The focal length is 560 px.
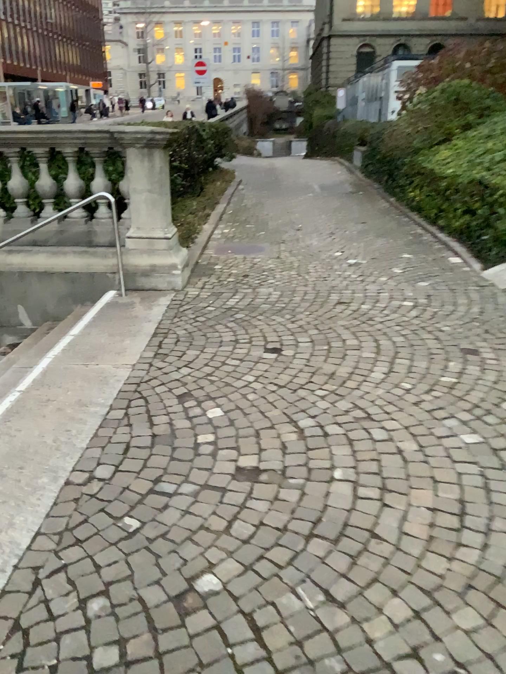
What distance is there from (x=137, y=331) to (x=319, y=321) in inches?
55.7

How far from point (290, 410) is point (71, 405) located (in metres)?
1.23

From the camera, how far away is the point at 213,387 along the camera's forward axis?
11.1ft

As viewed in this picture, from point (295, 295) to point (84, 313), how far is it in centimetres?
183

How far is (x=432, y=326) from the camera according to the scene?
4.26 metres

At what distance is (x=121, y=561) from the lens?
204cm

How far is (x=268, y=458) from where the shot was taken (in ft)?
8.69

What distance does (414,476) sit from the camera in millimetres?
2477

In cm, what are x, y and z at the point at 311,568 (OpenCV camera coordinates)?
(21, 85, 198)

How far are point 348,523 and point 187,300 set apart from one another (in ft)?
10.0

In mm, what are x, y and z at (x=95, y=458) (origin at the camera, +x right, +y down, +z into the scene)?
(-750, 614, 2660)

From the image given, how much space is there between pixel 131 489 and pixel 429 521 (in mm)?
1250

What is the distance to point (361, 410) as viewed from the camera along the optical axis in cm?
306

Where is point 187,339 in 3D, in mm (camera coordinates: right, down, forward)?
(-475, 74, 4086)

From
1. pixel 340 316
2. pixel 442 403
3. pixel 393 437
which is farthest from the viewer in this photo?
pixel 340 316

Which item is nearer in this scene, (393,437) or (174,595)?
(174,595)

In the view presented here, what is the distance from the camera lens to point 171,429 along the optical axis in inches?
115

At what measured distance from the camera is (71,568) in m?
2.00

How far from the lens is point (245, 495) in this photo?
239 centimetres

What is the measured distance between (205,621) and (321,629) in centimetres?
37

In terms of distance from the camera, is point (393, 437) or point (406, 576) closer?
point (406, 576)

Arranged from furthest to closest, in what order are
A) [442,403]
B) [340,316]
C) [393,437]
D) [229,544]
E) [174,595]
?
[340,316], [442,403], [393,437], [229,544], [174,595]
